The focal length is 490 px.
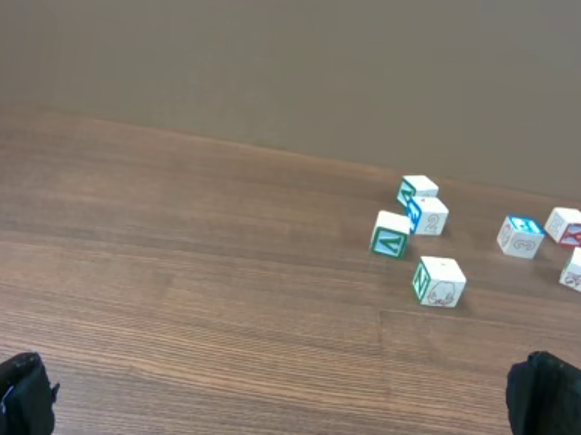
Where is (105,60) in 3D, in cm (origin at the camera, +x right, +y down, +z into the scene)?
(-22.0, -18.7, 57.5)

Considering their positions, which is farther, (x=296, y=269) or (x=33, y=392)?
(x=296, y=269)

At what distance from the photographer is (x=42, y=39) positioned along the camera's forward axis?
0.566 metres

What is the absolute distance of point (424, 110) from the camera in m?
0.587

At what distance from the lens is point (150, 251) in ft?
1.304

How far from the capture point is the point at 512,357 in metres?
0.360

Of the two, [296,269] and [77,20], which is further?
[77,20]

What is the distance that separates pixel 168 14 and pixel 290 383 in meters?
0.432

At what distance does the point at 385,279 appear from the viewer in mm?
417

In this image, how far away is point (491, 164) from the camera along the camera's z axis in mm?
617

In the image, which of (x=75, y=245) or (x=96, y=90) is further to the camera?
(x=96, y=90)

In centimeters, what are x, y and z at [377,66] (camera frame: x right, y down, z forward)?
(10.1, -17.6, 56.3)

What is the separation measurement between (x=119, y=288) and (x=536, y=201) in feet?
1.661

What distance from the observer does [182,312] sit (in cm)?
34.4

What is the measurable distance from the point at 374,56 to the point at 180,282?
350 mm

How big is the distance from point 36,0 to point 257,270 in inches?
16.41

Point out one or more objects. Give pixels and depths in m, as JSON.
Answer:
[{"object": "cubes", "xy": [437, 281], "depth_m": 0.383}]

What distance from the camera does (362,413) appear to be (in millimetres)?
296
